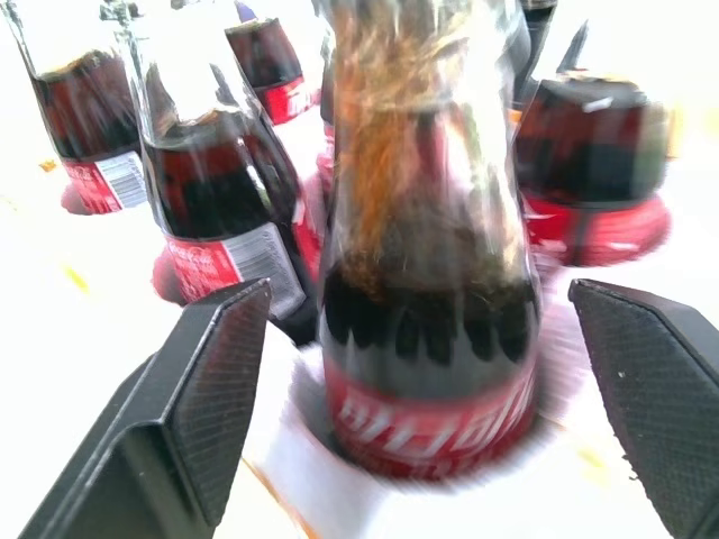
Checking: how far is the spot at <143, 381> from my camera right now?
A) 109 mm B) 61 mm
B)
Camera distance of the spot at <656, 431>?
A) 72 mm B) 306 mm C) 189 mm D) 117 mm
A)
Tell me the distance from the camera to the spot at <189, 365>.
A) 147 mm B) 64 mm C) 42 mm D) 97 mm
B)
Guess how far the spot at <400, 252> is from the lens.
A) 91 mm B) 189 mm
A)
Compute the depth of the spot at <427, 266> in camera coordinates.
A) 90 mm B) 174 mm C) 47 mm
A)
Find the distance between the spot at <182, 319> and the camera.
A) 74 mm B) 51 mm
A)
Tell me the distance from the camera to the spot at <128, 220>.
A) 52 mm B) 82 mm C) 197 mm D) 127 mm
C)
